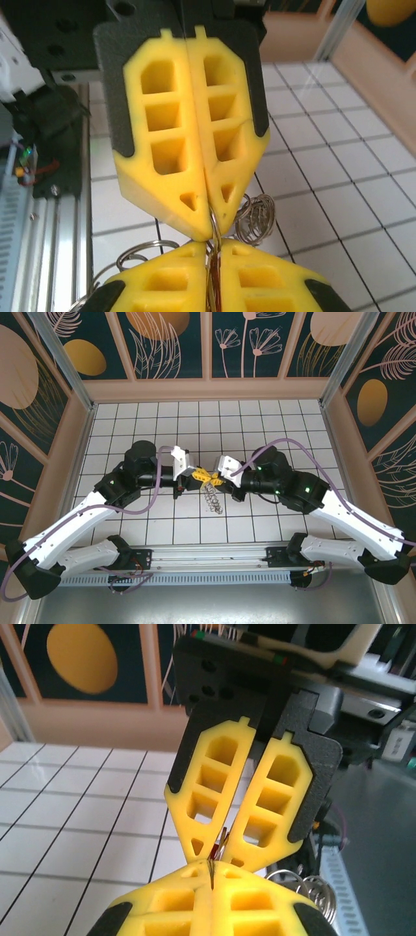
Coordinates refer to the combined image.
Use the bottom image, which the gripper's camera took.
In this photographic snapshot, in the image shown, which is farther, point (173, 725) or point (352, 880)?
point (173, 725)

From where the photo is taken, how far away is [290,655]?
105mm

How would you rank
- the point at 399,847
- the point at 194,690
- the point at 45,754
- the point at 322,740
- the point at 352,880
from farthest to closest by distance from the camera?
the point at 45,754, the point at 399,847, the point at 352,880, the point at 194,690, the point at 322,740

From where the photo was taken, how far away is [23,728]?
776 mm

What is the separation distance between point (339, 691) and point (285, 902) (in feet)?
0.258

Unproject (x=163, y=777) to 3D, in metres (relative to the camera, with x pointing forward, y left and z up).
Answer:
(0.641, 0.106, 0.009)

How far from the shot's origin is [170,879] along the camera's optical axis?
0.253ft

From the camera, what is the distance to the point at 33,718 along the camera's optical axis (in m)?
0.766

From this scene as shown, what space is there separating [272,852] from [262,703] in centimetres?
5.8

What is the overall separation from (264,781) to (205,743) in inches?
1.06

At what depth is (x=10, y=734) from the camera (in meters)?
0.764

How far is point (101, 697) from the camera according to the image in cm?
71.2

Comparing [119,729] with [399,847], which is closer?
[399,847]

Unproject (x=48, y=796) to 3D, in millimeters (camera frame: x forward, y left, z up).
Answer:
(576, 357, -34)

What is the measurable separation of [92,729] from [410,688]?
80.2 cm

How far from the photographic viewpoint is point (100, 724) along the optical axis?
2.490 feet

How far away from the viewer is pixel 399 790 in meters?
0.629
